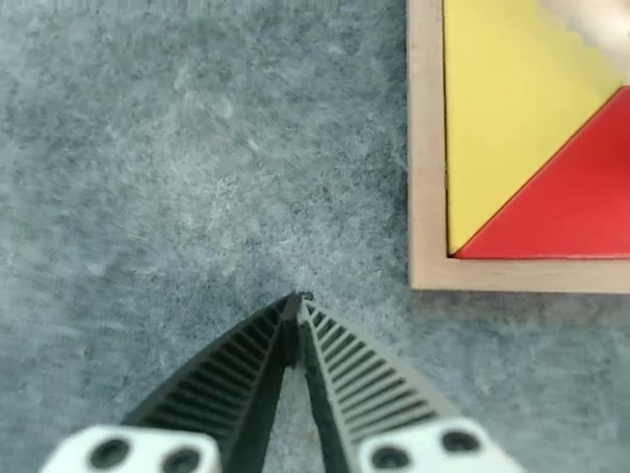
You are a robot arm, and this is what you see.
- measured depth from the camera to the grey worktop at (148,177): 0.149 meters
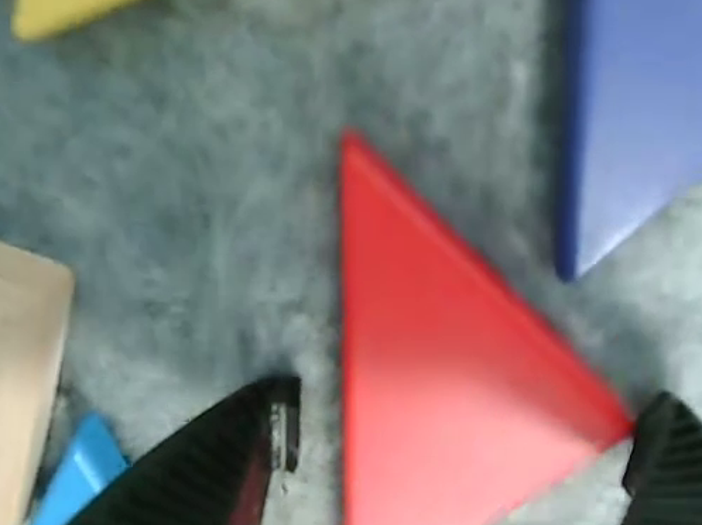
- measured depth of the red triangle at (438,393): 0.106 meters
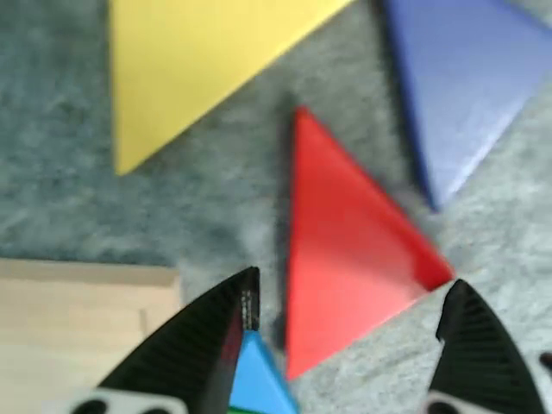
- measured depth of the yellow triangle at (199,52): 0.084 meters
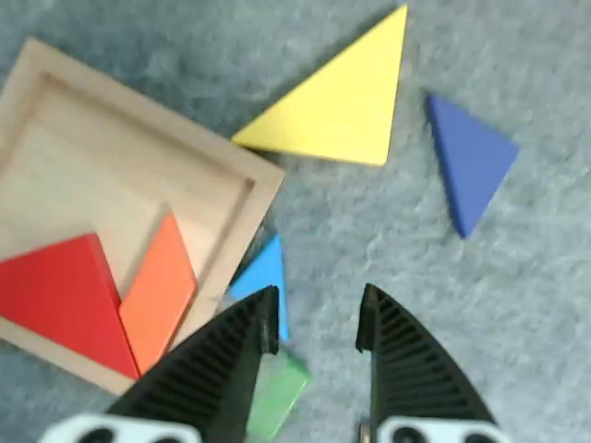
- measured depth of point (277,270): 0.183 meters
